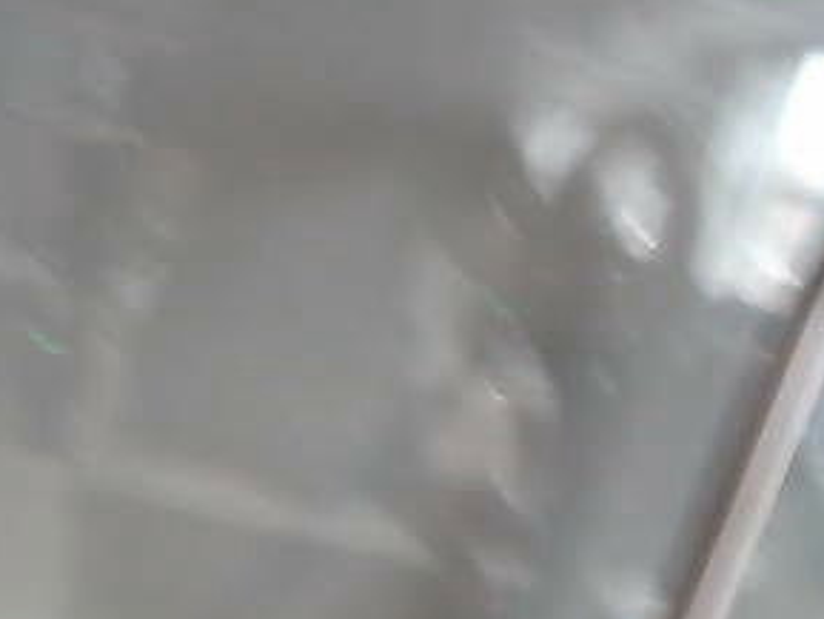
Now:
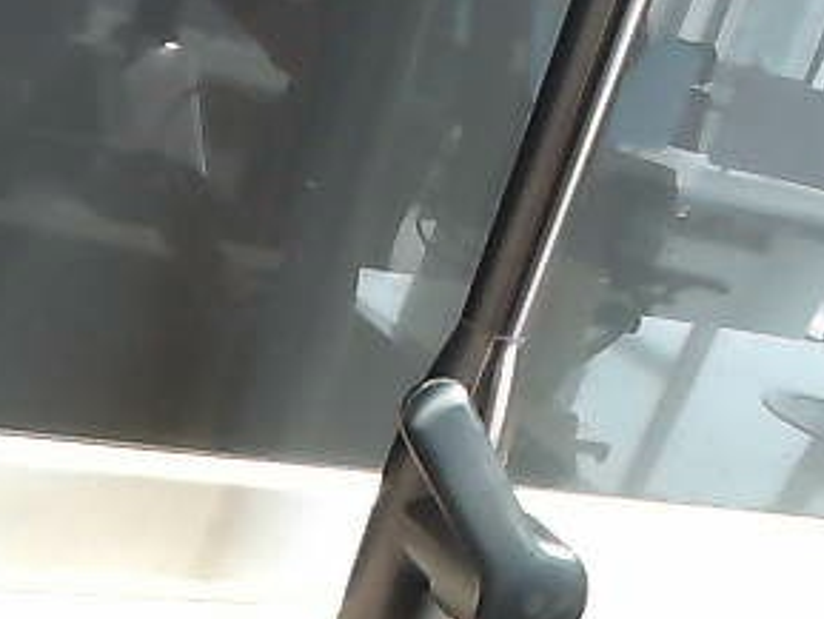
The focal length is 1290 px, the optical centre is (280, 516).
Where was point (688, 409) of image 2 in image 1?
out of view
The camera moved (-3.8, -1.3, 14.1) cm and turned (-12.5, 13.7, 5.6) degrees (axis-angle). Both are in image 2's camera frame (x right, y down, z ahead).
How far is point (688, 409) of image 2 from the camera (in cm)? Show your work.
Same point in image 1: out of view, so can't triangulate
Estimated depth ~ 61.0 cm
